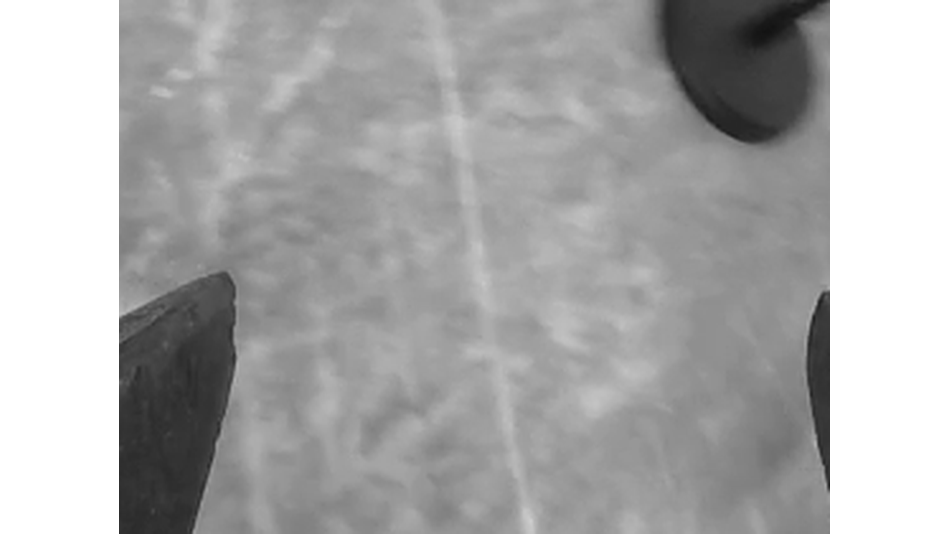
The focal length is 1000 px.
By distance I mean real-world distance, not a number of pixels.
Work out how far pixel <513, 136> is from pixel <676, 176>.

98 mm

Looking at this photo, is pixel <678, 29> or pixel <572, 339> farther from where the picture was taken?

Pixel <678, 29>

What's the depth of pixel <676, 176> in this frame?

499 mm

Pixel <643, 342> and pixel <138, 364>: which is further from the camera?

Pixel <643, 342>

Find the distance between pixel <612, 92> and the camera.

491 mm

